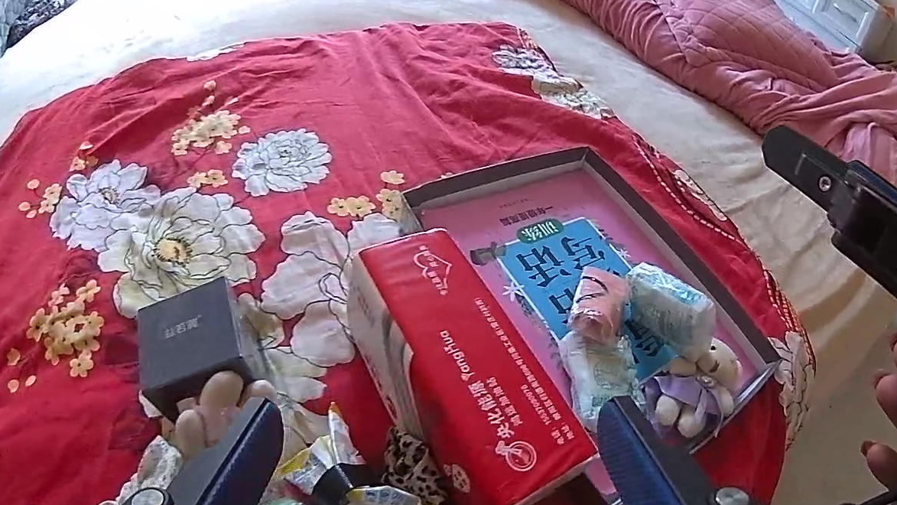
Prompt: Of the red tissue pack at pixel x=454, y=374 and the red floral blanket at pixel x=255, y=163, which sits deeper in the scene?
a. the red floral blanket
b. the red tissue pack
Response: a. the red floral blanket

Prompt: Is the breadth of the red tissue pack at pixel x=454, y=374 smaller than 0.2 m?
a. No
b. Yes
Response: b. Yes

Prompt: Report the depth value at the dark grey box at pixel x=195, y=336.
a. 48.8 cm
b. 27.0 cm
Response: b. 27.0 cm

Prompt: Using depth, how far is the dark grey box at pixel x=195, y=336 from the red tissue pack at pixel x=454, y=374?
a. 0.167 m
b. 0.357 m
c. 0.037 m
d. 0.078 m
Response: a. 0.167 m

